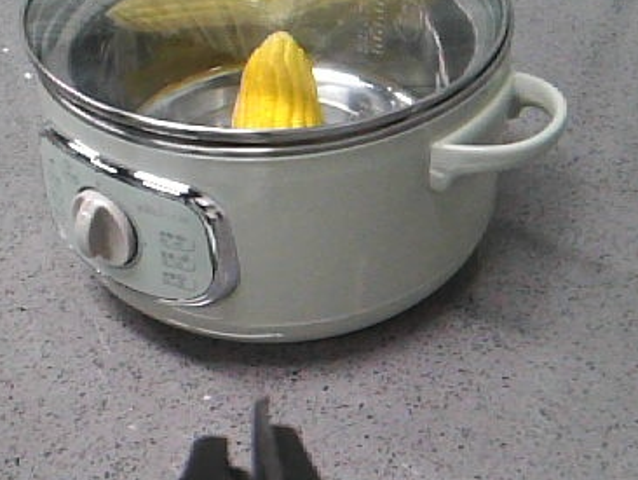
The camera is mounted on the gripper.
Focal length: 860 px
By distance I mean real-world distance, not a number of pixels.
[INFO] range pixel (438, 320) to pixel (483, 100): 127 millimetres
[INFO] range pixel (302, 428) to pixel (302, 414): 8 millimetres
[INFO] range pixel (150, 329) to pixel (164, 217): 109 millimetres
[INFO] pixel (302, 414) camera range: 417 millimetres
